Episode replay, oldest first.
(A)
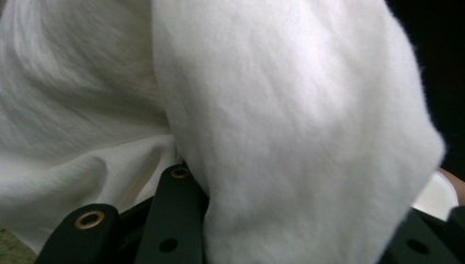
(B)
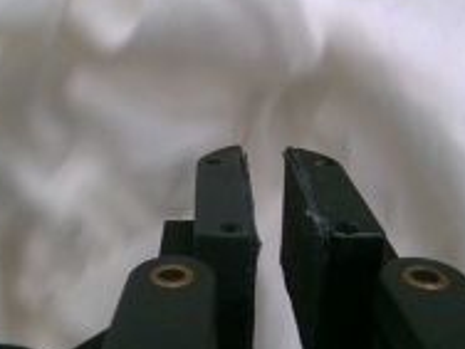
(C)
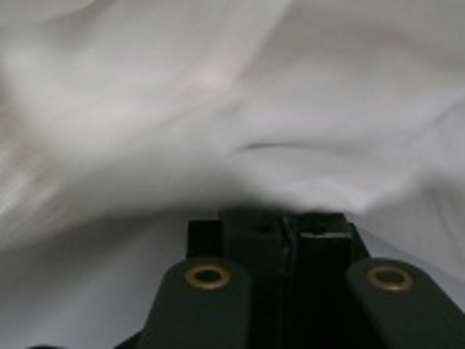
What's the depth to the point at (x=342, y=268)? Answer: Around 88 mm
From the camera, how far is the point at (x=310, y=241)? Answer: Around 87 mm
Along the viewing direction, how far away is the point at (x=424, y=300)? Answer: Around 72 mm
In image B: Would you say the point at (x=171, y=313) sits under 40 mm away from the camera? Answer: No
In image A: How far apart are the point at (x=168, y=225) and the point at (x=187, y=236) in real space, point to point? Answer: Around 7 mm
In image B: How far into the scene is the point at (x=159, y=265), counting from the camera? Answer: Around 75 mm
